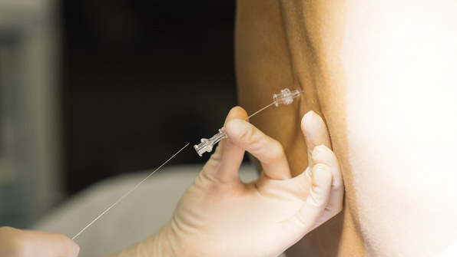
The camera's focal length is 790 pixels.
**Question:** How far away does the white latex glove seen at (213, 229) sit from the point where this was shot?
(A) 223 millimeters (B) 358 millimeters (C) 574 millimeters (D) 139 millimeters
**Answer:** (C) 574 millimeters

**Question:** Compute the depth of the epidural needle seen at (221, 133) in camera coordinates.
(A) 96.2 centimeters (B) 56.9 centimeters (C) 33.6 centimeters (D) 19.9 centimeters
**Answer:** (B) 56.9 centimeters

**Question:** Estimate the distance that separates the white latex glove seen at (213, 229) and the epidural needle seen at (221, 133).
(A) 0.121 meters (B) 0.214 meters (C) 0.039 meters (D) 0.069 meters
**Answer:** (D) 0.069 meters

